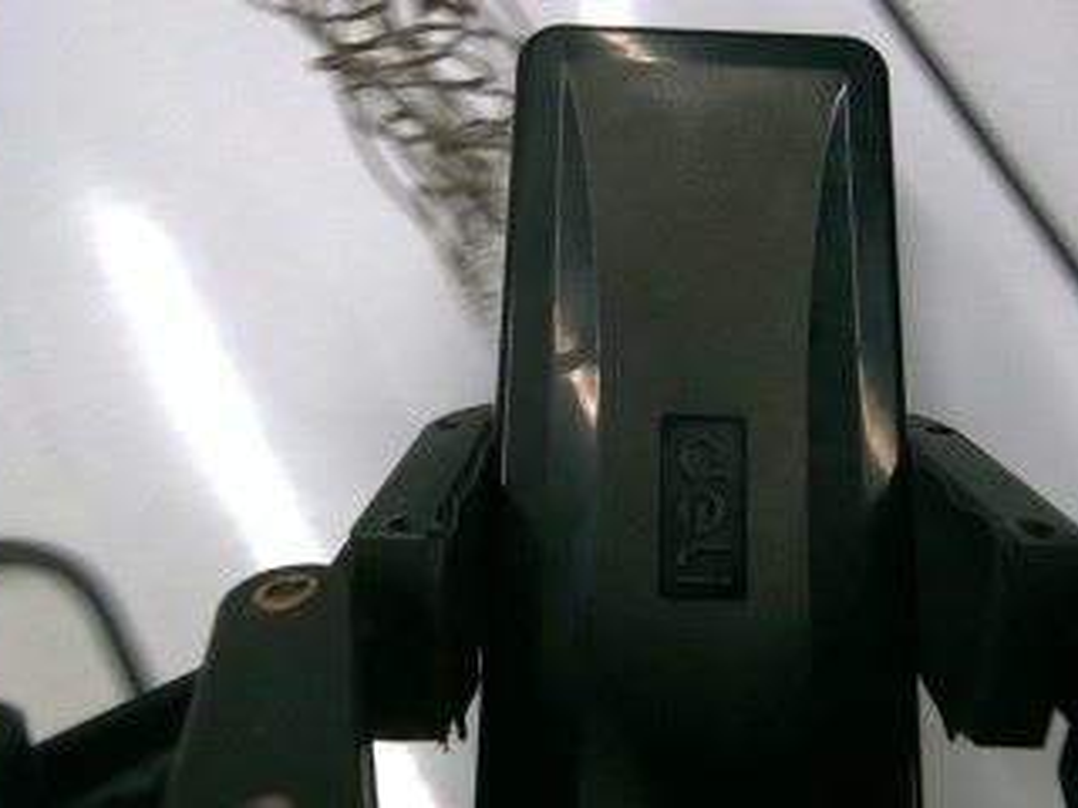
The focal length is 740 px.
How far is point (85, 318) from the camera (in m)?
0.117
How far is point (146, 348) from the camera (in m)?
0.116
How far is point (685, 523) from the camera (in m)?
0.075
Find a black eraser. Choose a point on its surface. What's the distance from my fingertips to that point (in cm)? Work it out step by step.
Where the fingertips would meet: pixel (666, 446), depth ≈ 11.2 cm
Black eraser: pixel (699, 419), depth ≈ 7.8 cm
Forward = object depth − fingertip depth = 7.8 − 11.2 = -3.4 cm
Right of the fingertips ≈ 0.1 cm
Down from the fingertips ≈ -0.5 cm
Total distance = √(forward² + right² + down²) = √((-3.4)² + 0.1² + (-0.5)²) = 3.4 cm
